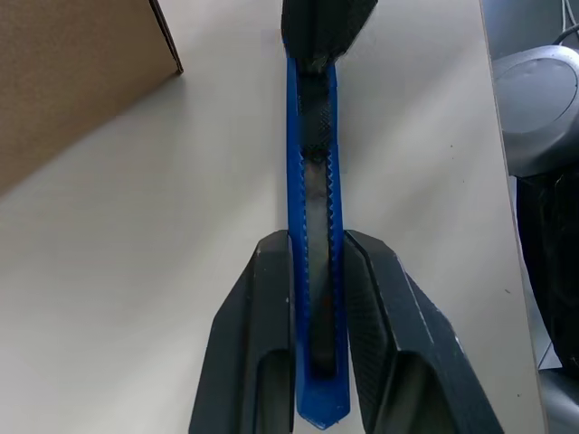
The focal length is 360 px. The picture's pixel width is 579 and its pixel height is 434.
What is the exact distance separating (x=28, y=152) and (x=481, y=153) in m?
0.152

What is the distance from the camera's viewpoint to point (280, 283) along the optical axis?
69 millimetres

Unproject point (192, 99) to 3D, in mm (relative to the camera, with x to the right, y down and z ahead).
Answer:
(-35, -43, 128)

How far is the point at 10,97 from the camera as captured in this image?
9.1 centimetres

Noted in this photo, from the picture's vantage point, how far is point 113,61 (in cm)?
10.3

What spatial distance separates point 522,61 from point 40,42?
34.1cm

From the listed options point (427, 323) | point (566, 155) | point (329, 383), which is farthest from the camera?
point (566, 155)

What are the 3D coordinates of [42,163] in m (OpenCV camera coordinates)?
(-0.085, -0.019, 0.120)

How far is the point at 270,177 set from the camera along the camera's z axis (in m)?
0.118

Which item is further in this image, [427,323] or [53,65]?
[53,65]

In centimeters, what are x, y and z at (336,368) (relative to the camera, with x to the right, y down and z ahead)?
(1.1, 3.6, 8.5)

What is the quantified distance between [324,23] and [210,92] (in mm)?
53

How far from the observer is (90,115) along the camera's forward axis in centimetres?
11.6

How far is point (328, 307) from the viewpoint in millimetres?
88

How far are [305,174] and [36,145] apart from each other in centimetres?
8.7

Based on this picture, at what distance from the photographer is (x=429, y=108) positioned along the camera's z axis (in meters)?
0.131

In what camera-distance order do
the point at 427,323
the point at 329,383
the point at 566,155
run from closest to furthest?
the point at 427,323, the point at 329,383, the point at 566,155

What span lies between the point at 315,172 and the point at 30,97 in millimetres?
79

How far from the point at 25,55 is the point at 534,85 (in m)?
0.337

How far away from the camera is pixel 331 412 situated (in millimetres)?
84

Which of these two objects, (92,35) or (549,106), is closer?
(92,35)

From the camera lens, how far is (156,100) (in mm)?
128
